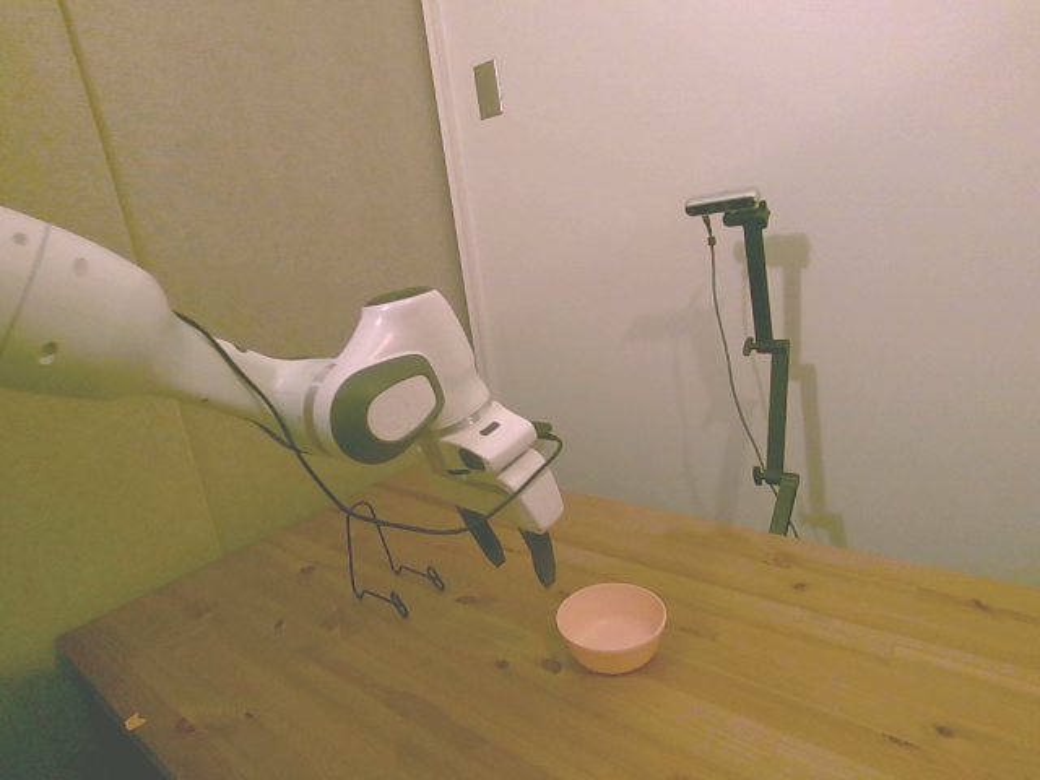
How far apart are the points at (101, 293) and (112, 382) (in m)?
0.060
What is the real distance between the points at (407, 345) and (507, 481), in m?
0.157
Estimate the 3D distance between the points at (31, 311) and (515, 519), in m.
0.426
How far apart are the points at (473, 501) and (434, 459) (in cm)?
8.0
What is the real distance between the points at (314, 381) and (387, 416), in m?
0.084
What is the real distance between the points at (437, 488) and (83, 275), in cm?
43.3
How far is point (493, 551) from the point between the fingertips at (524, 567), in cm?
4.4
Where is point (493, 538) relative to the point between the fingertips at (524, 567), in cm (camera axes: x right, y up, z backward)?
-3.6, 2.9, -1.9
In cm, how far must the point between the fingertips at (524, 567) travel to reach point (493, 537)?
5.2
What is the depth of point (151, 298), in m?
0.429
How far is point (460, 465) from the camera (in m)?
0.622
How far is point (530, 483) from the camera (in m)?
0.602
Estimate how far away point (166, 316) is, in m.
0.445
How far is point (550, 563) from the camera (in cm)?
68.7
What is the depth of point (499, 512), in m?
0.658
